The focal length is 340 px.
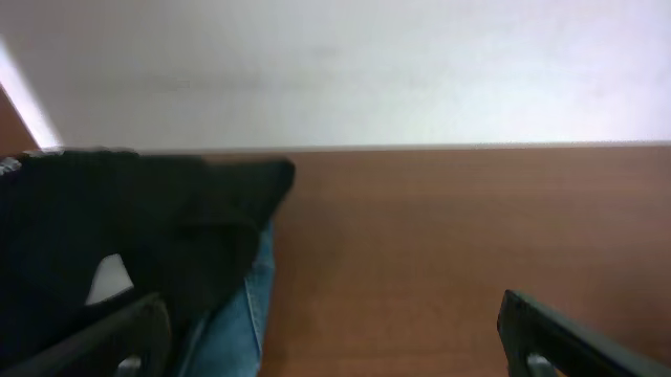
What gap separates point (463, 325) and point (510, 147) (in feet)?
1.286

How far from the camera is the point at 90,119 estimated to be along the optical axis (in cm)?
60.6

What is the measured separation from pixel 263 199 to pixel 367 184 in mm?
191

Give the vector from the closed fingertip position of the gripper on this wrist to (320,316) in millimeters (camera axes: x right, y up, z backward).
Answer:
(-15, -96, -250)

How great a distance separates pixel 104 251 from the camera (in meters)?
0.211

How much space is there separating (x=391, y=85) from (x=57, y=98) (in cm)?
57.5

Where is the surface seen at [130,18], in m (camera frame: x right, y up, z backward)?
(-0.309, 0.257, -0.506)

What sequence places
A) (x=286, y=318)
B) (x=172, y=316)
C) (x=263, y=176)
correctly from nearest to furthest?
(x=172, y=316)
(x=286, y=318)
(x=263, y=176)

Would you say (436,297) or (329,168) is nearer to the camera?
(436,297)

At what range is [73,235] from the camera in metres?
0.207

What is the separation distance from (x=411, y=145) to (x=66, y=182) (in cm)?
51.1

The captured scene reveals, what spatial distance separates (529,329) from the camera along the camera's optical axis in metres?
0.081

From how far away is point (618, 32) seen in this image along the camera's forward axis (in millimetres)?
502

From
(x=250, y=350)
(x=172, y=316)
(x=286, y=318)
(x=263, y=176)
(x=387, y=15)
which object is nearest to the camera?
(x=172, y=316)

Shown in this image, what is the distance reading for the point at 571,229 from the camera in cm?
43.7

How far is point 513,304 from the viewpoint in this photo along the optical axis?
8.9 centimetres

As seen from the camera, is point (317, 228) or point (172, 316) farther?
point (317, 228)

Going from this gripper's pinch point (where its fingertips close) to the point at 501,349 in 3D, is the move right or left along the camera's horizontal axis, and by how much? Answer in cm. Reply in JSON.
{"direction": "right", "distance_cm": 15.4}

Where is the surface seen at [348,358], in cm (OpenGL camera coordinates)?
(1.1, -15.5, -31.0)

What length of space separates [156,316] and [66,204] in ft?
0.614

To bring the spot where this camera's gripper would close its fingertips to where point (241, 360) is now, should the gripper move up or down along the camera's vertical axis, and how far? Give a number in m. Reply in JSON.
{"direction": "down", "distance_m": 0.105}

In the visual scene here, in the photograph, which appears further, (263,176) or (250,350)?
(263,176)

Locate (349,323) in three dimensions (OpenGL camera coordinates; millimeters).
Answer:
(13, -134, -339)

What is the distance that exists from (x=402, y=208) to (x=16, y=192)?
15.71 inches

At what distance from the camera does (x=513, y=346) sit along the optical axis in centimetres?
8.9

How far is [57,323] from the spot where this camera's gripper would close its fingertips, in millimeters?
177

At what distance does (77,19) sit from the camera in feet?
1.666
